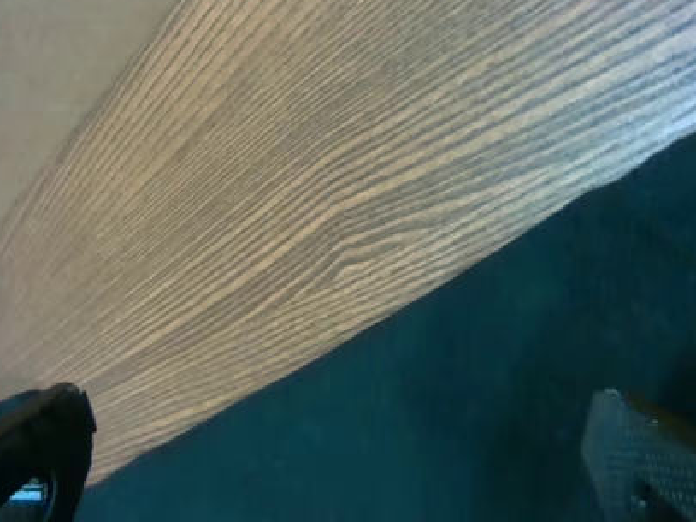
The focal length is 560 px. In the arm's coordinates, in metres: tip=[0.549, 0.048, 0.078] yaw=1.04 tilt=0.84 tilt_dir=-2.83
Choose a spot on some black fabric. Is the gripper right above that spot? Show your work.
Black fabric: at (660, 296)
Where the gripper would land: (522, 355)
Offset right in the picture: about 0.036 m
Offset up in the picture: about 0.019 m
Picture right, in the arm's axes = (cos(yaw), sin(yaw)) = (cos(1.04), sin(1.04)) = (0.506, 0.862)
Picture up, in the arm's axes = (-sin(yaw), cos(yaw)) = (-0.862, 0.506)
Move = offset right * picture right + offset up * picture up = 0.036 * (0.506, 0.862) + 0.019 * (-0.862, 0.506) = (0.002, 0.041) m
Target = tip + move = (0.549, 0.048) + (0.002, 0.041) = (0.551, 0.089) m
Distance to move = sqrt(0.002^2 + 0.041^2) = 0.041 m
Lined up (within 0.02 m)? 0.041 >= 0.02, so no
